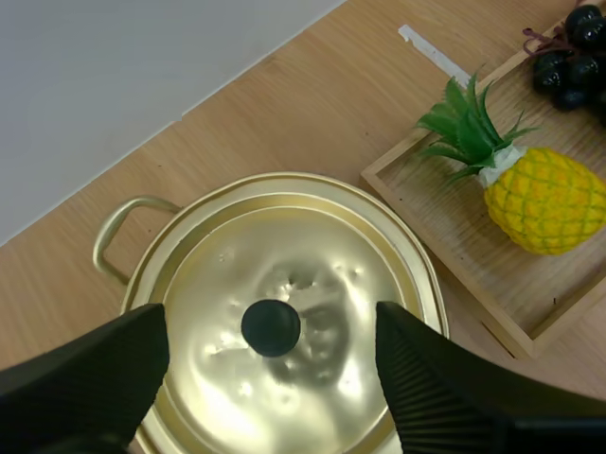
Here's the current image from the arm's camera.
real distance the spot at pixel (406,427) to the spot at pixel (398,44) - 0.314 metres
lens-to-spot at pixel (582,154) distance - 0.267 metres
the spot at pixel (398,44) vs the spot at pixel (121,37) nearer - the spot at pixel (121,37)
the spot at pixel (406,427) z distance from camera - 0.088 metres
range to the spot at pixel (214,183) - 0.295 metres
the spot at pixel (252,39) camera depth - 0.302 metres
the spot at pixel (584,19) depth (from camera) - 0.252 metres
